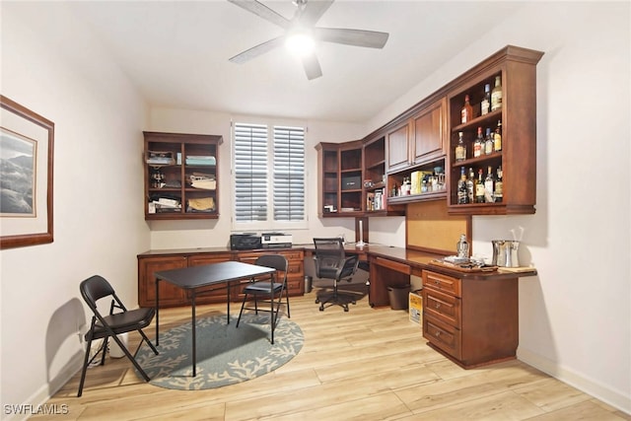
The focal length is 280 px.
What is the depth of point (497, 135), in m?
2.42
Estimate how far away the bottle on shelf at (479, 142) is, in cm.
265.2
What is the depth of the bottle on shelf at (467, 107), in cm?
277.0
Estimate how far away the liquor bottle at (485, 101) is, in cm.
253.5
